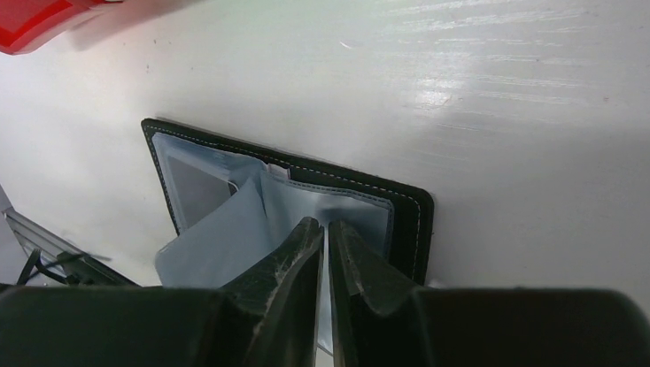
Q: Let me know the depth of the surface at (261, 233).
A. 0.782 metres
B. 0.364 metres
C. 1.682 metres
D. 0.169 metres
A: D
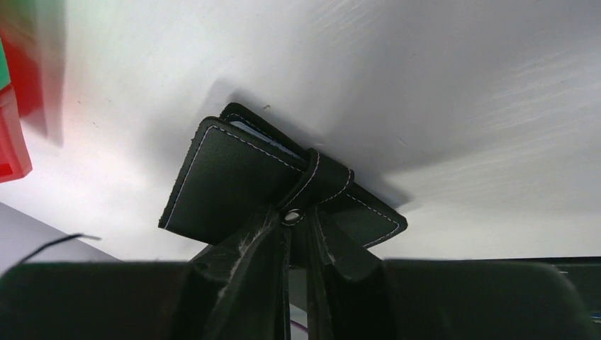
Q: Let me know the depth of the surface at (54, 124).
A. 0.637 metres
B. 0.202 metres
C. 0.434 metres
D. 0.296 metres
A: B
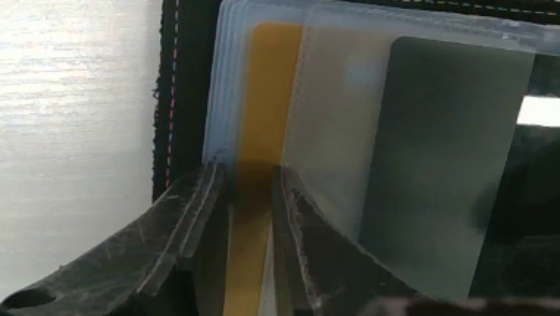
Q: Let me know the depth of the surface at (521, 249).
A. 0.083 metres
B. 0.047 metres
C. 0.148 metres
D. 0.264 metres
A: C
